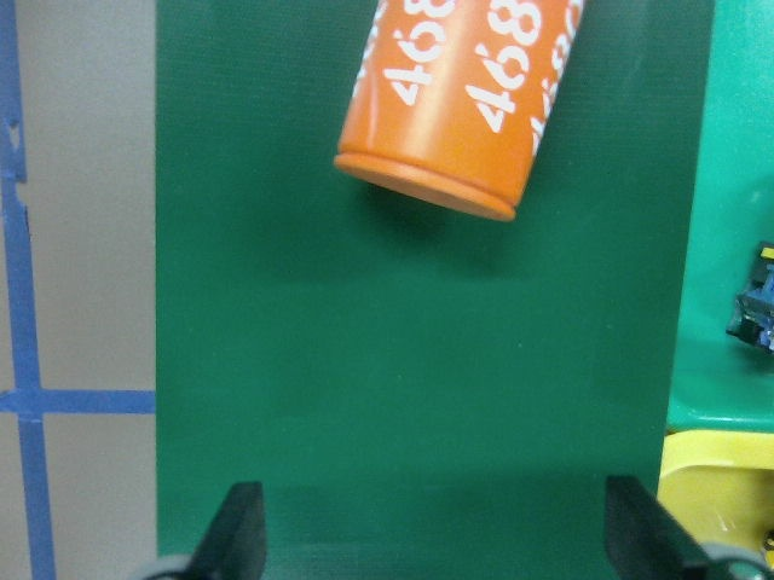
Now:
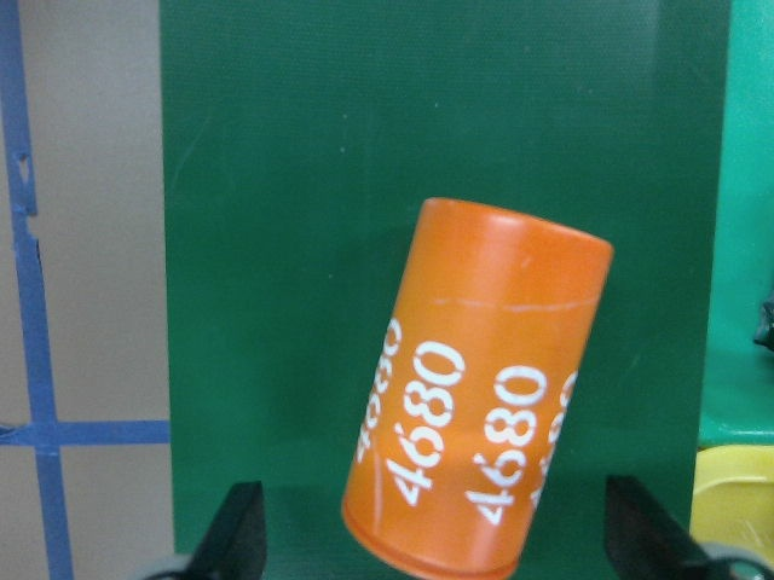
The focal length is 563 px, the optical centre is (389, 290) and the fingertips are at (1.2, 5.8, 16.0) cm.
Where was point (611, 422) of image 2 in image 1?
[583, 400]
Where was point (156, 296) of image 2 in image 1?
[145, 268]
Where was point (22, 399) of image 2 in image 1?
[6, 365]
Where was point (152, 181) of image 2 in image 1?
[144, 152]
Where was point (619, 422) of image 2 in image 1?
[591, 401]
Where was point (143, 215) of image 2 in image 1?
[133, 186]
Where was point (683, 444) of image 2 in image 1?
[652, 426]
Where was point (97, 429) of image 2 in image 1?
[81, 397]
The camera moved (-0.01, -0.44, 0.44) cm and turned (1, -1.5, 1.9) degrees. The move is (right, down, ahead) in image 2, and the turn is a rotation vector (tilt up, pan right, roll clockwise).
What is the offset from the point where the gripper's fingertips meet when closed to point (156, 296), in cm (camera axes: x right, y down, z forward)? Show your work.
In image 1: (145, 268)
Lens distortion: small, but the parallax is too slight for a reliable depth
Depth by eye ≈ 22.2 cm
Right of the camera = (x - centre x) × depth / focal length = (156 - 389) × 22.2 / 563 = -9.2 cm
Down from the camera = (y - centre y) × depth / focal length = (296 - 290) × 22.2 / 563 = 0.2 cm
Offset = (right, down, depth) - fingertips = (-9.2, 0.2, 22.2) - (1.2, 5.8, 16.0) = (-10.4, -5.6, 6.2) cm
Between the fingers? no
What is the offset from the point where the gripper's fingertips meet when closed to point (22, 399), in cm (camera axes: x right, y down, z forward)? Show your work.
In image 1: (6, 365)
Lens distortion: small
Without the rotation = (6, 365) rotated by (-1, 1.5, -1.9) degrees = (29, 386)
Shift in y = 386 - 399 = -13 px
Pixels from centre = 386 - 290 = 96 px
Depth = (focal length × move down - pixels from centre × move ahead) / shift = (563 × (-0.44) - 96 × 0.44) / (-13) = (-247.72 - 42.24) / (-13) = -289.96 / (-13) = 22.3 cm
Right of the camera = (x - centre x) × depth / focal length = (22 - 389) × 22.3 / 563 = -14.5 cm
Down from the camera = (y - centre y) × depth / focal length = (399 - 290) × 22.3 / 563 = 4.3 cm
Offset = (right, down, depth) - fingertips = (-14.5, 4.3, 22.3) - (1.2, 5.8, 16.0) = (-15.7, -1.5, 6.3) cm
Between the fingers? no
